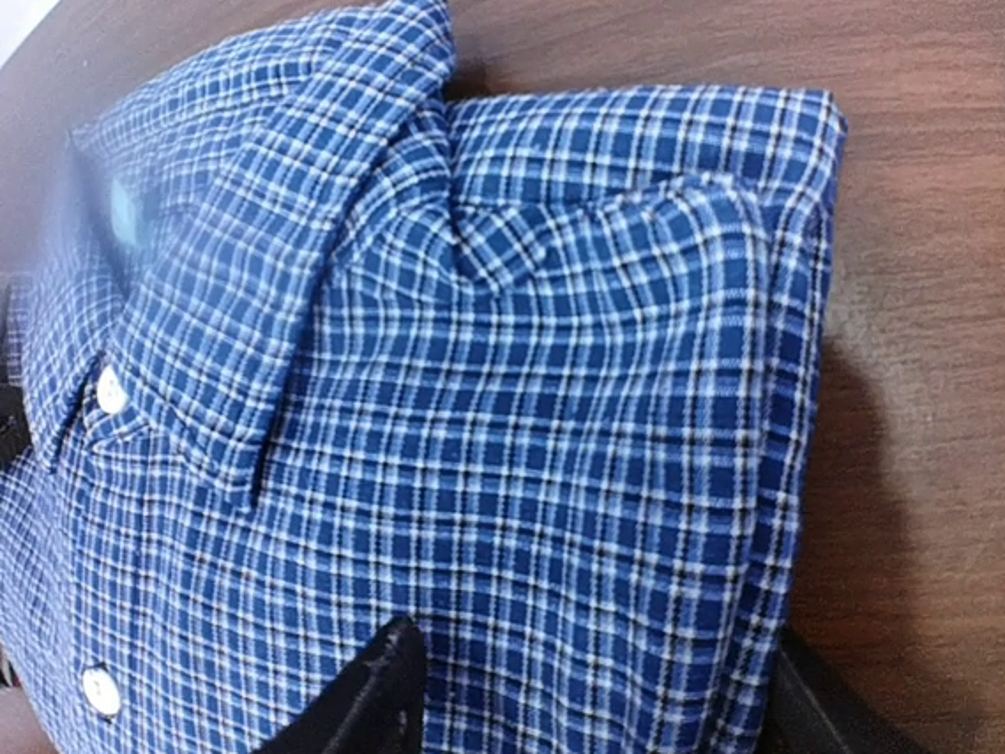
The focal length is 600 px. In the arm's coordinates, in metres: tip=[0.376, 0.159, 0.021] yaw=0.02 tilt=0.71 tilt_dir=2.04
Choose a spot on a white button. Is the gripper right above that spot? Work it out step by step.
White button: at (112, 396)
Going straight down, the gripper lands at: (583, 652)
Offset right in the image ≈ -0.108 m
Offset up in the image ≈ 0.044 m
Image right, in the arm's axes = (cos(yaw), sin(yaw)) = (cos(0.02), sin(0.02)) = (1.000, 0.020)
Image up, in the arm's axes = (-sin(yaw), cos(yaw)) = (-0.020, 1.000)
Move = offset right * image right + offset up * image up = -0.108 * (1.000, 0.020) + 0.044 * (-0.020, 1.000) = (-0.109, 0.042) m
Goal = tip + move = (0.376, 0.159) + (-0.109, 0.042) = (0.267, 0.201) m
Distance to move = sqrt((-0.109)^2 + 0.042^2) = 0.117 m
Lined up (within 0.02 m)? 0.117 >= 0.02, so no
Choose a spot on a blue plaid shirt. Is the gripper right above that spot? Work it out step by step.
Blue plaid shirt: at (465, 366)
Going straight down, the gripper lands at: (583, 652)
Offset right in the image ≈ -0.017 m
Offset up in the image ≈ 0.049 m
Image right, in the arm's axes = (cos(yaw), sin(yaw)) = (cos(0.02), sin(0.02)) = (1.000, 0.020)
Image up, in the arm's axes = (-sin(yaw), cos(yaw)) = (-0.020, 1.000)
Move = offset right * image right + offset up * image up = -0.017 * (1.000, 0.020) + 0.049 * (-0.020, 1.000) = (-0.018, 0.049) m
Goal = tip + move = (0.376, 0.159) + (-0.018, 0.049) = (0.358, 0.208) m
Distance to move = sqrt((-0.018)^2 + 0.049^2) = 0.052 m
Lined up (within 0.02 m)? 0.052 >= 0.02, so no
